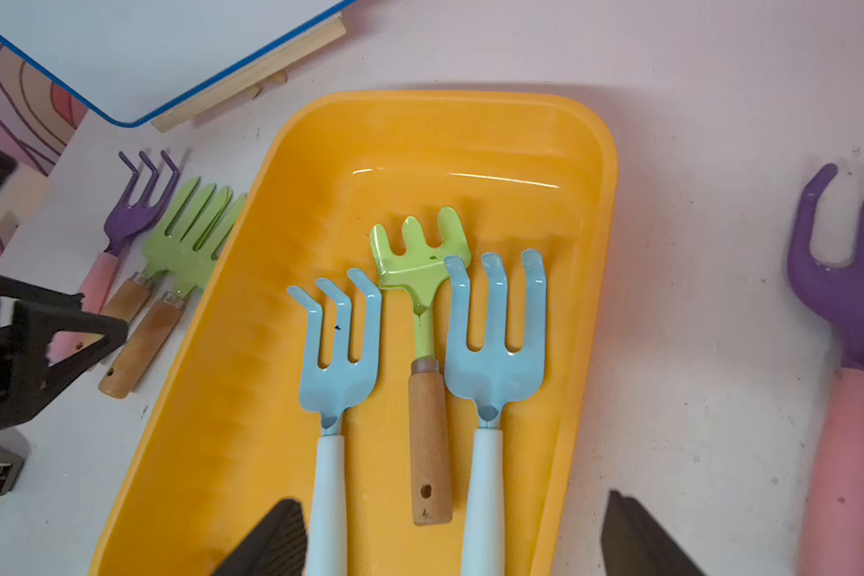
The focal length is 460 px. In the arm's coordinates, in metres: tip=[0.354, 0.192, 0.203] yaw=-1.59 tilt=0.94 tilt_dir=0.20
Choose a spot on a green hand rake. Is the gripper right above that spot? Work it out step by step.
Green hand rake: at (428, 392)
Spot straight below the gripper: (544, 511)
Gap right in the picture ≈ -0.072 m
Gap up in the picture ≈ 0.060 m
Picture right, in the arm's axes = (cos(yaw), sin(yaw)) = (cos(-1.59), sin(-1.59)) = (-0.019, -1.000)
Picture up, in the arm's axes = (-sin(yaw), cos(yaw)) = (1.000, -0.019)
Move = gap right × picture right + gap up × picture up = -0.072 × (-0.019, -1.000) + 0.060 × (1.000, -0.019) = (0.061, 0.071) m
Goal = tip + move = (0.354, 0.192) + (0.061, 0.071) = (0.415, 0.263) m
Distance to move = √(0.061² + 0.071²) = 0.094 m
Lined up (within 0.02 m)? 0.094 ≥ 0.02, so no
